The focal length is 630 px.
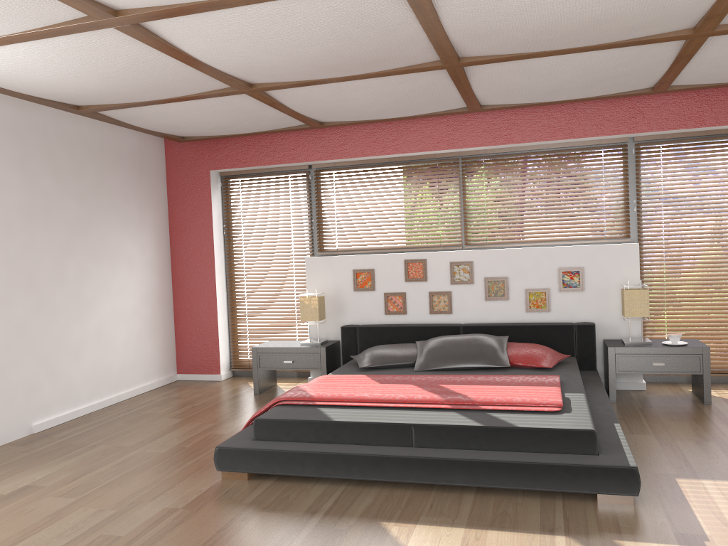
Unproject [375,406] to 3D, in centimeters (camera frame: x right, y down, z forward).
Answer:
(7, 78, 369)

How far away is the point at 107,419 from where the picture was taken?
4.97 metres

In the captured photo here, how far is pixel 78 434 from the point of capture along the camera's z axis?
456 centimetres

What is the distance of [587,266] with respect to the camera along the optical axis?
5.23 m

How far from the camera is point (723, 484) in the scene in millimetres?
3126

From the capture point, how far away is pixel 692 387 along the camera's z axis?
5.00 m

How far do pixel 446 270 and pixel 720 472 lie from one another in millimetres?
2747

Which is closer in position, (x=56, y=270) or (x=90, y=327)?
(x=56, y=270)

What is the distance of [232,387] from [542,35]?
4170 mm

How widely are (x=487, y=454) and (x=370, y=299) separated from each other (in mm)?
2737

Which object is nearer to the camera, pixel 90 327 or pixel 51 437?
pixel 51 437

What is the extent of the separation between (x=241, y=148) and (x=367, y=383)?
9.77 ft

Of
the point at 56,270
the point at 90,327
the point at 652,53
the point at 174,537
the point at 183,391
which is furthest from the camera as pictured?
the point at 183,391

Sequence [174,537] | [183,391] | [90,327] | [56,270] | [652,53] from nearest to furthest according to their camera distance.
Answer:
[174,537] → [652,53] → [56,270] → [90,327] → [183,391]

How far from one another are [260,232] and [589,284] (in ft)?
10.3

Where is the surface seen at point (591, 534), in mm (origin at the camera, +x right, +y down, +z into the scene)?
(958, 1101, 2650)

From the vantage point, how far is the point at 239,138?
6.15m

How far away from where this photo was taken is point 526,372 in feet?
14.9

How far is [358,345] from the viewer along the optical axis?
18.4 ft

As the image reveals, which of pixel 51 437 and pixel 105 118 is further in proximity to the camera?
pixel 105 118

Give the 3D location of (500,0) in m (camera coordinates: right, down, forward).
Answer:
(0.62, -1.24, 2.87)

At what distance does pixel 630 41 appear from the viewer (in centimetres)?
360

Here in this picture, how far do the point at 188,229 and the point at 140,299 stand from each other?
873 millimetres
